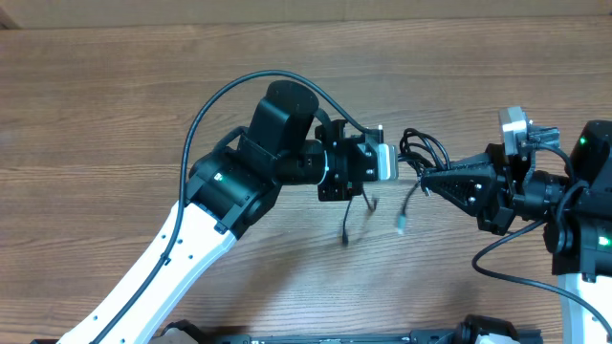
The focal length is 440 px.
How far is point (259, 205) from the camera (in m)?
0.44
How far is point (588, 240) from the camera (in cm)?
43.9
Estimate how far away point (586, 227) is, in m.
0.44
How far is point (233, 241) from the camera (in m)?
0.45
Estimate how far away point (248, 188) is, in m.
0.44
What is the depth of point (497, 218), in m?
0.51
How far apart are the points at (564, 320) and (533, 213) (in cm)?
12.0
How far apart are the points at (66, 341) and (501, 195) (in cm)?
48.5
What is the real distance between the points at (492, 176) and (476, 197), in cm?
3.9
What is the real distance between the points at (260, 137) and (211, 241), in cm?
11.6
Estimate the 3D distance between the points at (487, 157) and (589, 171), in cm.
10.5
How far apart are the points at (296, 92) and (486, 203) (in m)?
0.26
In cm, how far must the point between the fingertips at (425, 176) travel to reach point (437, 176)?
1.8
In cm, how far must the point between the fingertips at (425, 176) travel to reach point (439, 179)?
1.9
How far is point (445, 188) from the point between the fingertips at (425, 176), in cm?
2.8
